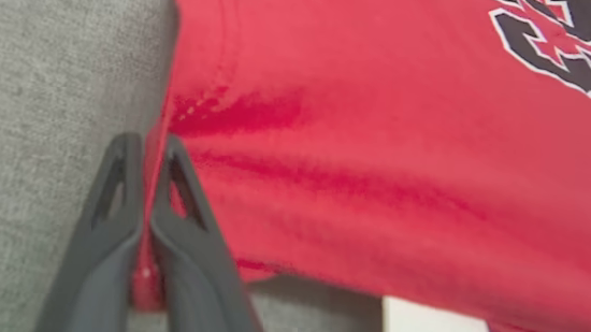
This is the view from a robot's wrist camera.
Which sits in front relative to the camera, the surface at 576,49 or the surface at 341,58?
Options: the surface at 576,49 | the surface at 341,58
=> the surface at 341,58
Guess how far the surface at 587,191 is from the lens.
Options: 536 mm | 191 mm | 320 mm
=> 191 mm
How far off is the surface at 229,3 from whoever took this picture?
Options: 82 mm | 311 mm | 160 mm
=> 160 mm
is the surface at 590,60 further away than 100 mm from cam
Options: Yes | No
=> Yes
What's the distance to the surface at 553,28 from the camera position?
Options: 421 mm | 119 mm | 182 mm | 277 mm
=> 277 mm
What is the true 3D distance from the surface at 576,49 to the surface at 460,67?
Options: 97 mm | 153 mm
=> 97 mm
